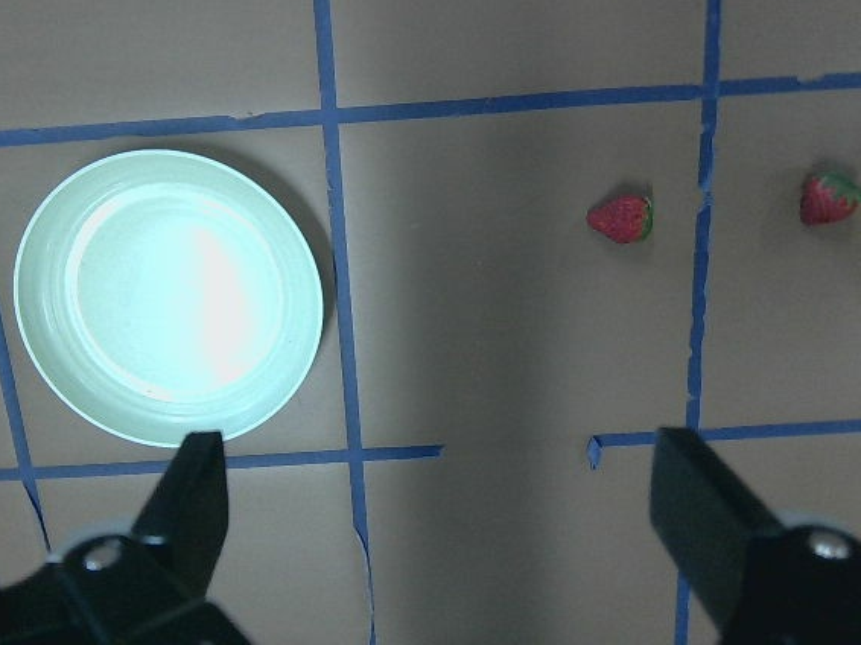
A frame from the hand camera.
1. In a horizontally flipped print of this photo, which half, left or right, should you tell a friend to check for the strawberry at [622, 219]?
Left.
2. Someone sharing the camera's viewpoint is told to glance toward the pale mint plate at [169, 298]. With 12 o'clock straight ahead, should they glance nearer 9 o'clock or 3 o'clock?
9 o'clock.
